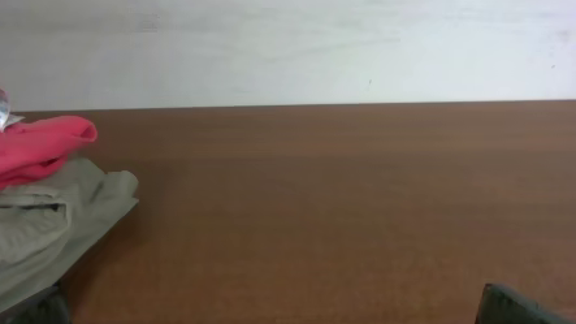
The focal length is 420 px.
(1) Can you tell how far pixel 125,201 is from the camera? Report lengths in centimeters.
Solution: 38.2cm
(2) In this picture, how far from the camera is pixel 394,238? Report lengths in centimeters.
Solution: 37.5cm
(3) pixel 304,119 vs pixel 30,148, which is further away
Solution: Pixel 304,119
(4) the depth at pixel 554,277? Report lengths in centimeters.
Solution: 33.4cm
(5) Tell me the distance from the viewpoint to pixel 215,103. Report lengths in centimeters.
Solution: 63.4cm
(6) What's the range from the camera to pixel 60,119? Report lengths in centimeters.
Solution: 34.8cm
